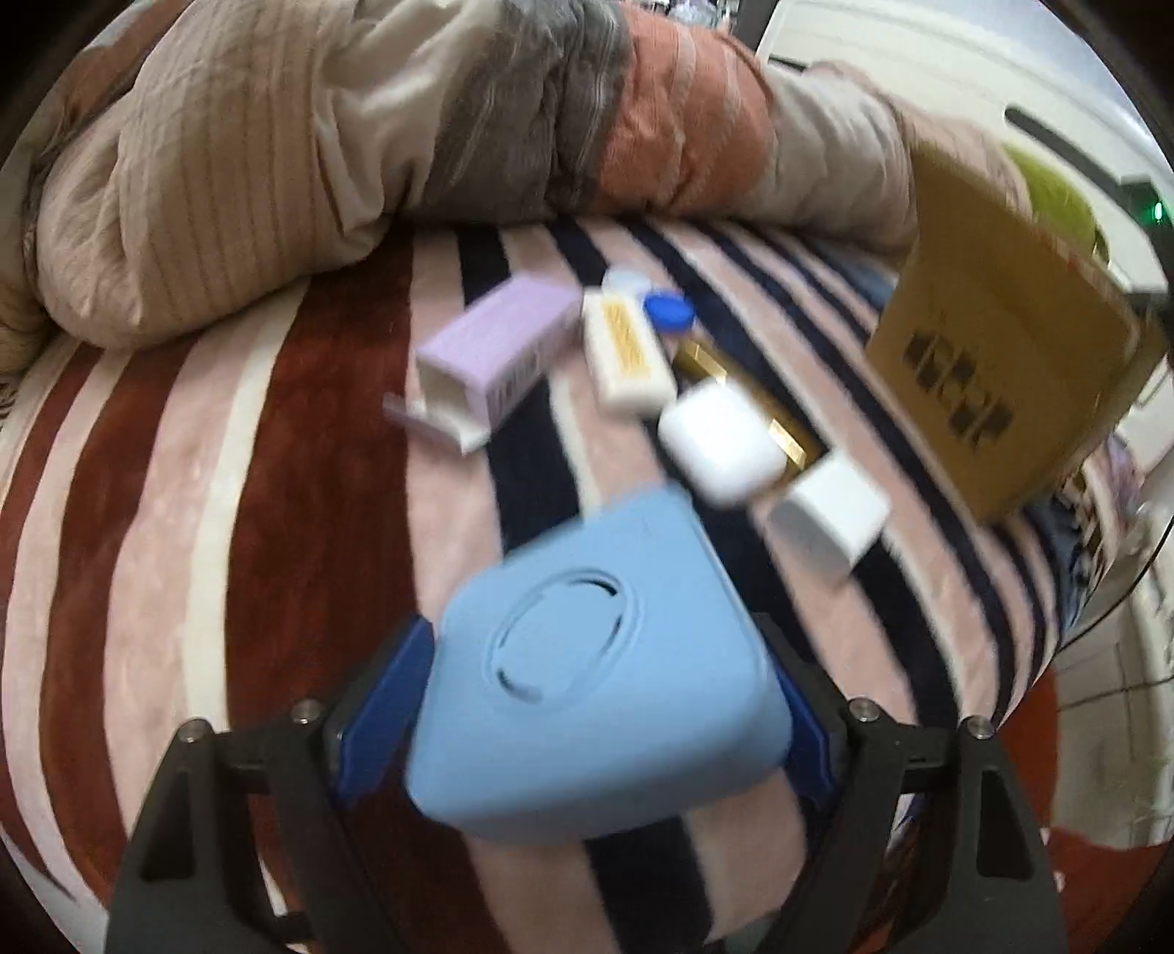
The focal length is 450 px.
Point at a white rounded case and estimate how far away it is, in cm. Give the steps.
Location: (720, 445)
Edge pixels: (686, 391), (762, 492)
Size in pixels = √((762 - 686)² + (492 - 391)²) = 126 px
True size ≈ 5.5 cm
Distance = focal length · true size / size in pixels = 450 · 5.5 / 126 = 19.6 cm
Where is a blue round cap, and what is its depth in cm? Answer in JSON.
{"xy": [670, 312], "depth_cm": 23.5}
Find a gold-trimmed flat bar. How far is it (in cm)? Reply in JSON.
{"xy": [775, 412], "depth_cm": 19.8}
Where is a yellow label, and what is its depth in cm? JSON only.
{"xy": [628, 357], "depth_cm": 20.5}
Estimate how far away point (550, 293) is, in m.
0.208
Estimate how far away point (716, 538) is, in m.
0.174
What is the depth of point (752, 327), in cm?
26.4
